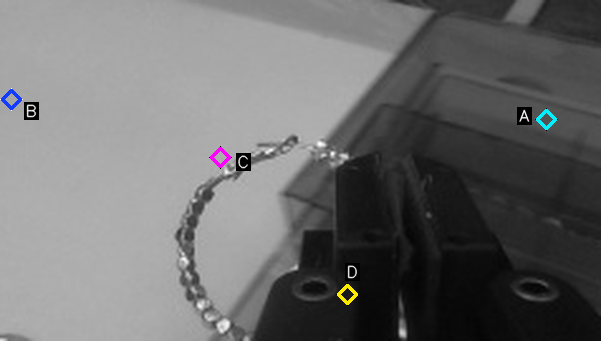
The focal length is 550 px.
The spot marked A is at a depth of 10.0 inches.
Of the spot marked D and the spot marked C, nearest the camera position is the spot marked D.
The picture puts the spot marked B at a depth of 16.6 inches.
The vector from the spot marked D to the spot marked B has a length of 16.5 inches.
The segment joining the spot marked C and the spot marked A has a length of 7.7 inches.
